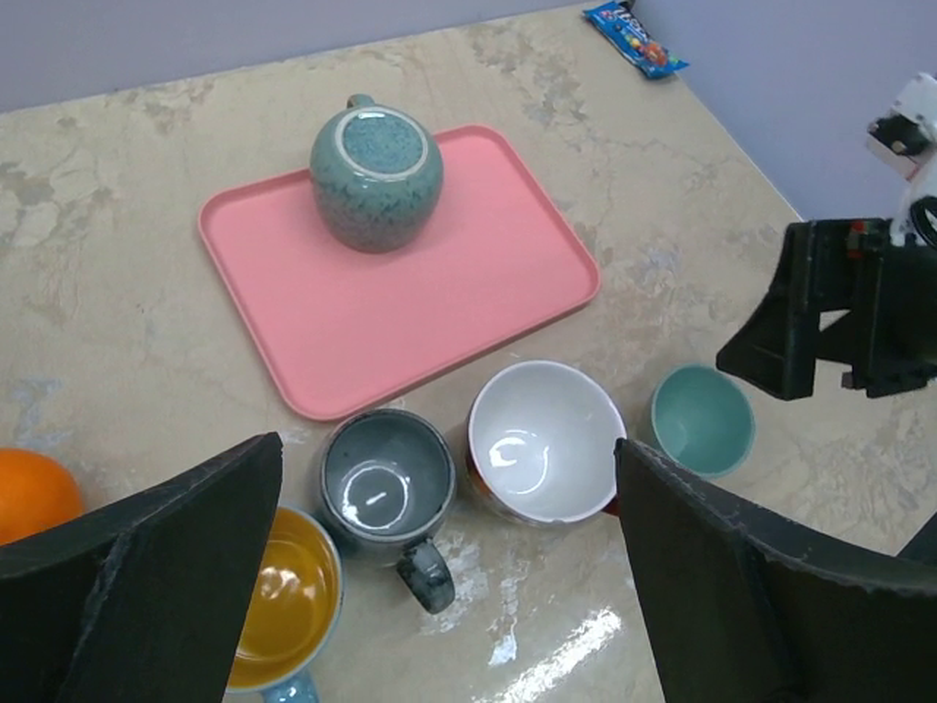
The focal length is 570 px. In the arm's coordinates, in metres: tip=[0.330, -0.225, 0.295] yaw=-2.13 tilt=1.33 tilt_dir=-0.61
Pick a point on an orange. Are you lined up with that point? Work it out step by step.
Orange: pixel (40, 498)
Spot straight below the gripper: (377, 566)
Error right in the picture ≈ -0.186 m
Error up in the picture ≈ 0.028 m
Picture right, in the arm's axes = (cos(yaw), sin(yaw)) = (cos(-2.13), sin(-2.13)) = (-0.531, -0.848)
Picture up, in the arm's axes = (-sin(yaw), cos(yaw)) = (0.848, -0.531)
Move = error right × picture right + error up × picture up = -0.186 × (-0.531, -0.848) + 0.028 × (0.848, -0.531) = (0.123, 0.143) m
Goal = tip + move = (0.330, -0.225) + (0.123, 0.143) = (0.453, -0.082) m
Length of the move = √(0.123² + 0.143²) = 0.189 m
Lined up (within 0.02 m)? 0.189 ≥ 0.02, so no
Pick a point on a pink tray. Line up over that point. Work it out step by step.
Pink tray: pixel (349, 328)
Spot straight below the gripper: (377, 566)
Error right in the picture ≈ -0.033 m
Error up in the picture ≈ 0.186 m
Picture right, in the arm's axes = (cos(yaw), sin(yaw)) = (cos(-2.13), sin(-2.13)) = (-0.531, -0.848)
Picture up, in the arm's axes = (-sin(yaw), cos(yaw)) = (0.848, -0.531)
Move = error right × picture right + error up × picture up = -0.033 × (-0.531, -0.848) + 0.186 × (0.848, -0.531) = (0.175, -0.071) m
Goal = tip + move = (0.330, -0.225) + (0.175, -0.071) = (0.505, -0.296) m
Length of the move = √(0.175² + (-0.071)²) = 0.189 m
Already lined up (within 0.02 m)? 0.189 ≥ 0.02, so no
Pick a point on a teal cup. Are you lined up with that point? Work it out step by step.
Teal cup: pixel (700, 421)
Spot straight below the gripper: (377, 566)
Error right in the picture ≈ 0.265 m
Error up in the picture ≈ 0.129 m
Picture right, in the arm's axes = (cos(yaw), sin(yaw)) = (cos(-2.13), sin(-2.13)) = (-0.531, -0.848)
Picture up, in the arm's axes = (-sin(yaw), cos(yaw)) = (0.848, -0.531)
Move = error right × picture right + error up × picture up = 0.265 × (-0.531, -0.848) + 0.129 × (0.848, -0.531) = (-0.031, -0.293) m
Goal = tip + move = (0.330, -0.225) + (-0.031, -0.293) = (0.299, -0.518) m
Length of the move = √((-0.031)² + (-0.293)²) = 0.295 m
Lined up (within 0.02 m)? 0.295 ≥ 0.02, so no
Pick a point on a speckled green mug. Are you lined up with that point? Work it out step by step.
Speckled green mug: pixel (375, 161)
Spot straight below the gripper: (377, 566)
Error right in the picture ≈ -0.027 m
Error up in the picture ≈ 0.282 m
Picture right, in the arm's axes = (cos(yaw), sin(yaw)) = (cos(-2.13), sin(-2.13)) = (-0.531, -0.848)
Picture up, in the arm's axes = (-sin(yaw), cos(yaw)) = (0.848, -0.531)
Move = error right × picture right + error up × picture up = -0.027 × (-0.531, -0.848) + 0.282 × (0.848, -0.531) = (0.253, -0.127) m
Goal = tip + move = (0.330, -0.225) + (0.253, -0.127) = (0.583, -0.352) m
Length of the move = √(0.253² + (-0.127)²) = 0.283 m
Lined up (within 0.02 m)? 0.283 ≥ 0.02, so no
